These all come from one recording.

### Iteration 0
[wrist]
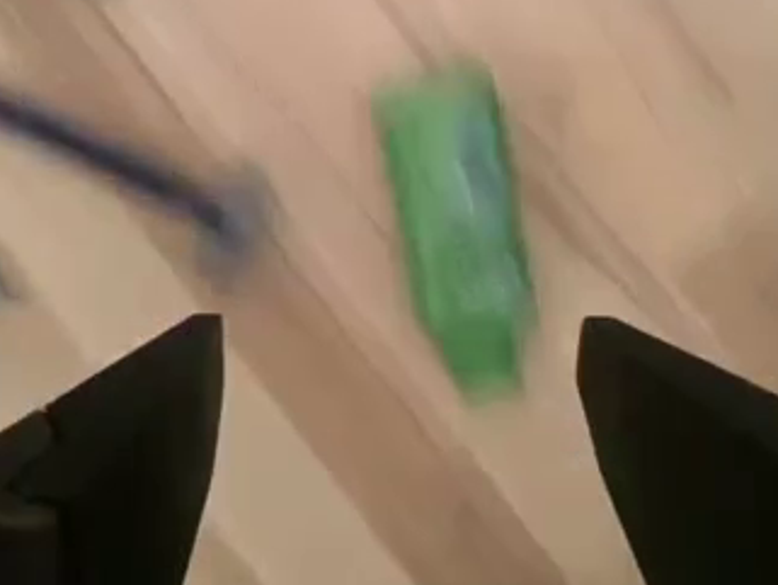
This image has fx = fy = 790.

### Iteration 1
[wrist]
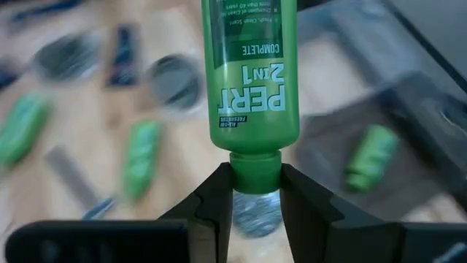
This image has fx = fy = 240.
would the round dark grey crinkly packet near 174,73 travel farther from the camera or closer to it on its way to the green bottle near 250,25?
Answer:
Closer.
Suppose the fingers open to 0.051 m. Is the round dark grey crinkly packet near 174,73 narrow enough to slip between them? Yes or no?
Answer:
No.
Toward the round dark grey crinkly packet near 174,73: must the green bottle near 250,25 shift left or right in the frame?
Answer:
Left.
